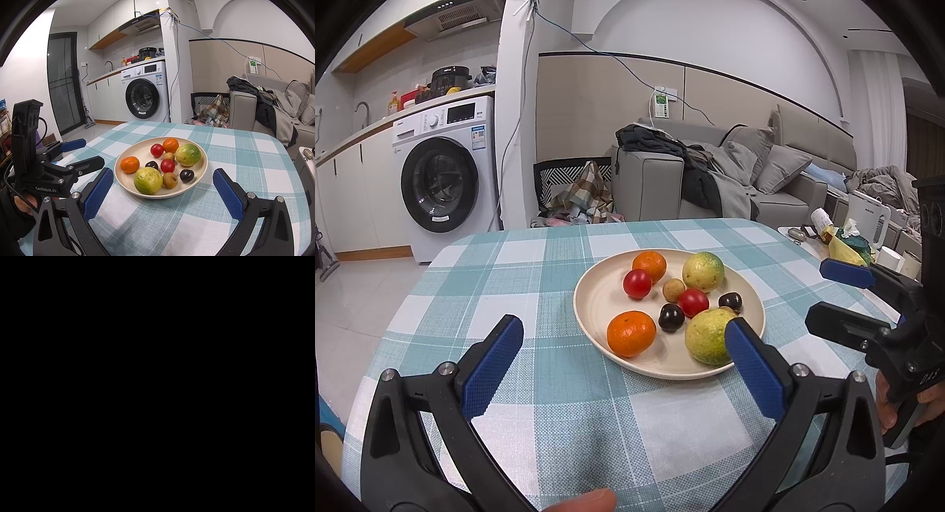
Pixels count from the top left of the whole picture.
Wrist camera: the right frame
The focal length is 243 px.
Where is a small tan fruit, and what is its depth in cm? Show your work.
Pixel: (674, 291)
Edges: (665, 299), (679, 279)
Span in pixels = √((679 - 665)² + (299 - 279)²) = 24 px
Actual span ≈ 2.6 cm
Depth = focal length × actual span / span in pixels = 243 × 2.6 / 24 = 26.3 cm
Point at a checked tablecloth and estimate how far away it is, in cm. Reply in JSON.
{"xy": [567, 402], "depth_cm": 15.2}
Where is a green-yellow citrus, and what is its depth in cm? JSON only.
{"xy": [703, 272], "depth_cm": 24.9}
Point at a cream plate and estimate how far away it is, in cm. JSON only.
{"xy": [598, 308], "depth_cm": 24.8}
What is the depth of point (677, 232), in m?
0.443
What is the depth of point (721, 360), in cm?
16.3
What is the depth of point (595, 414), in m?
0.145
